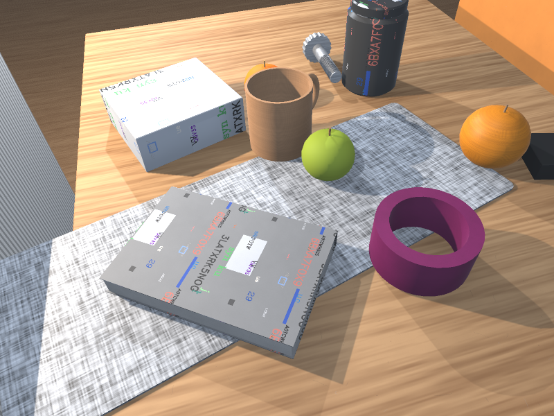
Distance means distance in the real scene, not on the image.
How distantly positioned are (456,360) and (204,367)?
0.223 m

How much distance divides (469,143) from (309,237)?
0.776 ft

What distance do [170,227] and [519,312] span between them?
0.358 meters

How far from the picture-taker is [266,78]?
22.31 inches

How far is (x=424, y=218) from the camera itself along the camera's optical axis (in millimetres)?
472

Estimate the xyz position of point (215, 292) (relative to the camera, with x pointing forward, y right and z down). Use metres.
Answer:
(0.406, -0.058, 0.079)

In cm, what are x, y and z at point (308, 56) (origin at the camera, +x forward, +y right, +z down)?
(73.8, 5.4, -25.8)

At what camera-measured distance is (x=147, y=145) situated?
54.3 cm

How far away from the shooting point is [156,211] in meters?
0.480

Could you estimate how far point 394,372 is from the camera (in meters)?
0.377

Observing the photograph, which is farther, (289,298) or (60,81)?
(60,81)

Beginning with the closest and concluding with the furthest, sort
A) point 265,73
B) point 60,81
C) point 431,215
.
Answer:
point 431,215
point 265,73
point 60,81

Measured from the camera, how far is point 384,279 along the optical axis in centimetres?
43.9

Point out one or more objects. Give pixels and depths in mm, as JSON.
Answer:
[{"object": "book", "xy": [226, 268], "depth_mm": 425}, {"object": "bolt", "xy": [318, 51], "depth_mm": 711}, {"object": "jar", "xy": [373, 45], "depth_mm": 606}]

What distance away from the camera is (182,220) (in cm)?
47.0

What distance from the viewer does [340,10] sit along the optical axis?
2.931 ft

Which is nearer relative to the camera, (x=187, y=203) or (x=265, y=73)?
(x=187, y=203)

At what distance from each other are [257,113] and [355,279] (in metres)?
0.229
